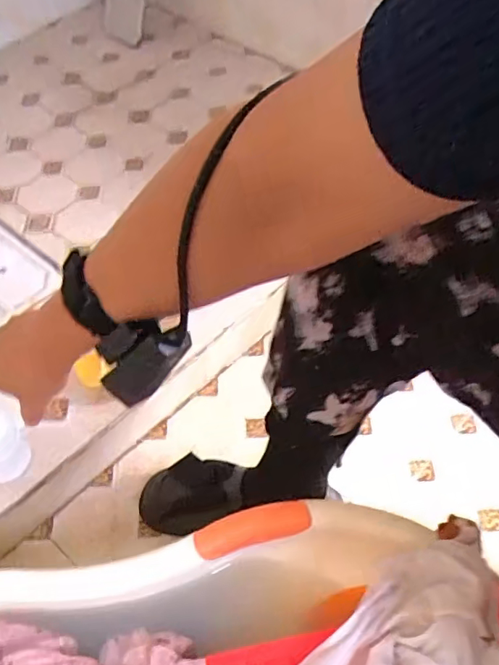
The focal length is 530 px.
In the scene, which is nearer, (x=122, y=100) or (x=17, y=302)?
(x=17, y=302)

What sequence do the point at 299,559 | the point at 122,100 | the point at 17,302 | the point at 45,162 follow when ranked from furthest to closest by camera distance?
the point at 122,100
the point at 45,162
the point at 17,302
the point at 299,559

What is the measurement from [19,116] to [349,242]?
1001 millimetres

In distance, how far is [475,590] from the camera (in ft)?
1.086

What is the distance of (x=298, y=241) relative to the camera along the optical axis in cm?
27.8

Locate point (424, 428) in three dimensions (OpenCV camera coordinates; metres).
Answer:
(0.230, 0.131, 0.705)

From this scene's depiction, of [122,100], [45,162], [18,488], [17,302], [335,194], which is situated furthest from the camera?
[122,100]

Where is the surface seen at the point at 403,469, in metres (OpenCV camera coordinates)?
(0.205, 0.187, 0.699)

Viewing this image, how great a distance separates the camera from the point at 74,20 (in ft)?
4.059

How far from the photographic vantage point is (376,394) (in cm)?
45.7

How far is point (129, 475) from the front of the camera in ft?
2.158

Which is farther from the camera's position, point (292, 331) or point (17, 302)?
point (17, 302)

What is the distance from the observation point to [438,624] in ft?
1.030

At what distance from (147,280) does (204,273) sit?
0.039 meters

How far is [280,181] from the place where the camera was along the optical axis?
260mm

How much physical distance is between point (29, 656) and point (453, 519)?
0.349 m

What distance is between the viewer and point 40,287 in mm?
781

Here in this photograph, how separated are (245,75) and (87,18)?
360 millimetres

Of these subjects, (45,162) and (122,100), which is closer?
(45,162)

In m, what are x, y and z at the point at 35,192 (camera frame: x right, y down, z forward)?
(-0.353, -0.219, 0.914)

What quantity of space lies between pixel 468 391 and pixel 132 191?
69.8 centimetres

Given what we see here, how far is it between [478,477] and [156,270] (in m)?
0.548

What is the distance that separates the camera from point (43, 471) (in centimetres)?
57.7
